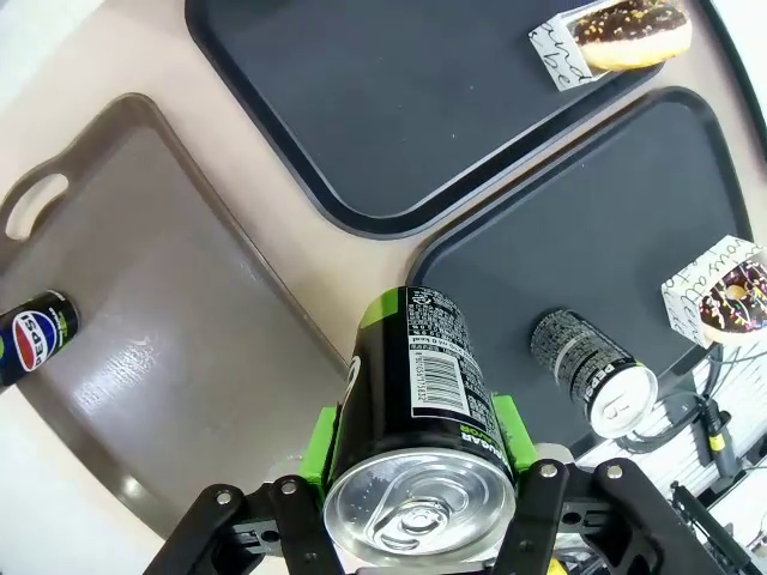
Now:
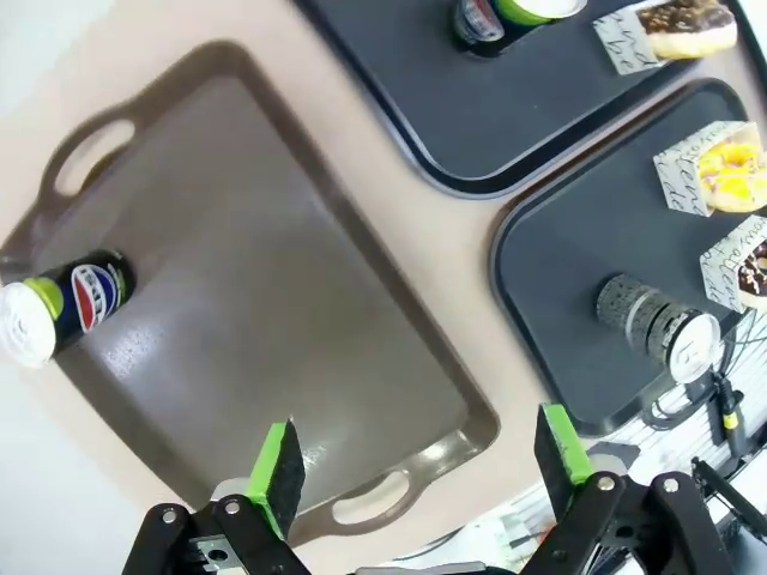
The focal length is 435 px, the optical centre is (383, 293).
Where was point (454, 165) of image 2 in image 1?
[365, 206]
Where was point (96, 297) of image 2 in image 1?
[36, 340]
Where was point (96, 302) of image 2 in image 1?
[36, 345]
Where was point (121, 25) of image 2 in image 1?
[54, 79]
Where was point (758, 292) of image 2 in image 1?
[723, 327]
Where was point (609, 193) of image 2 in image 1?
[546, 223]
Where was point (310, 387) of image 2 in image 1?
[240, 419]
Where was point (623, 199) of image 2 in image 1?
[564, 229]
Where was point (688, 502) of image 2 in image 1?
on the gripper
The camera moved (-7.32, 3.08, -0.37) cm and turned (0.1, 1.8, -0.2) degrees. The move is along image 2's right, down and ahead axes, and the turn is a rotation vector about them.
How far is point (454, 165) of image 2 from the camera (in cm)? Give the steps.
In image 1: (365, 206)
Lens distortion: small
Without the rotation = (365, 206) rotated by (-0.1, -1.8, 0.2) degrees = (352, 207)
Shift in x = 352 − 454 = -102 px
Pixels from centre = 352 − 383 = -31 px
Depth = (focal length × move right − pixels from centre × move ahead) ÷ shift = (435 × (-7.32) − (-31) × (-0.37)) ÷ (-102) = (-3184.2 − 11.47) ÷ (-102) = -3195.67 ÷ (-102) = 31.3 cm
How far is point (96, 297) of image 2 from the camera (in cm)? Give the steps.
In image 1: (36, 340)
Lens distortion: too large to triangulate
Estimated depth ≈ 23.9 cm
